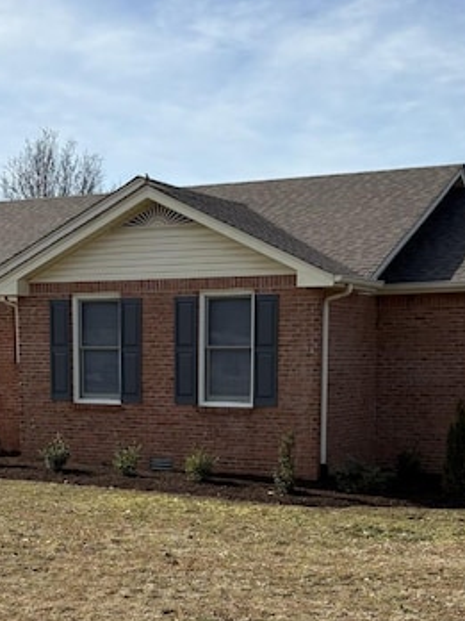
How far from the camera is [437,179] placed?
1804cm

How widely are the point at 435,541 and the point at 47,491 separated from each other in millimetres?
5541

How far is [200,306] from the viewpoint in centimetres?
1508

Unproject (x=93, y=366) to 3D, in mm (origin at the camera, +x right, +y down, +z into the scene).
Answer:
(-2098, 849, 16066)

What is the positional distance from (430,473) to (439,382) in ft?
4.31

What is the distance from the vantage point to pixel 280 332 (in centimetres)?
1452

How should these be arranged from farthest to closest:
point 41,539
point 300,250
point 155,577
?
point 300,250, point 41,539, point 155,577

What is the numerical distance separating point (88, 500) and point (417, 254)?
6.20 m

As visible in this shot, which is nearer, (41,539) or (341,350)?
(41,539)

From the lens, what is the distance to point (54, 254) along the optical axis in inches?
625

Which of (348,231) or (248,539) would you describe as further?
(348,231)

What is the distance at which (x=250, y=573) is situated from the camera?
9122mm

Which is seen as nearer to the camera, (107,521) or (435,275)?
(107,521)

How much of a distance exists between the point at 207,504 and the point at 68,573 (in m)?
4.29

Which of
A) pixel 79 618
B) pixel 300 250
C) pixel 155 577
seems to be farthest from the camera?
pixel 300 250

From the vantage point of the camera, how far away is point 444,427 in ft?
50.5

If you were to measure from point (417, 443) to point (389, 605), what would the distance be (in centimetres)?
768

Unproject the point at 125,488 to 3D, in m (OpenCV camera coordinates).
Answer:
(-1.47, 2.42, 14.42)

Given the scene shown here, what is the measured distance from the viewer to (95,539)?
10581mm

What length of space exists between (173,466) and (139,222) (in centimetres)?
351

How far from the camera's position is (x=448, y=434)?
1433 centimetres

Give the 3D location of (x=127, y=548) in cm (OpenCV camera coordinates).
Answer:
(-102, 230, 1014)

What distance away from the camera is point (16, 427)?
17.7m
